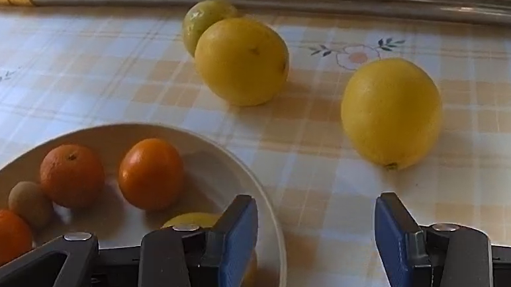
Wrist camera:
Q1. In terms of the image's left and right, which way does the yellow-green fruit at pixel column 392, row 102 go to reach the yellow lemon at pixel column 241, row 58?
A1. Left

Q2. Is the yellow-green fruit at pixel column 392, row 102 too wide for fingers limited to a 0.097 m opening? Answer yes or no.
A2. No

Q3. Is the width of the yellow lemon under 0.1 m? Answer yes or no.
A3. Yes

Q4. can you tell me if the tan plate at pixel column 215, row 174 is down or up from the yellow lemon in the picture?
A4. Down

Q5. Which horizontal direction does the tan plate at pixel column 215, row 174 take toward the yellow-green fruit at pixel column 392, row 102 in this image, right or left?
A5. Right

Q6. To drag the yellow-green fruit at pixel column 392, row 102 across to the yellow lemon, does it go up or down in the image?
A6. Up

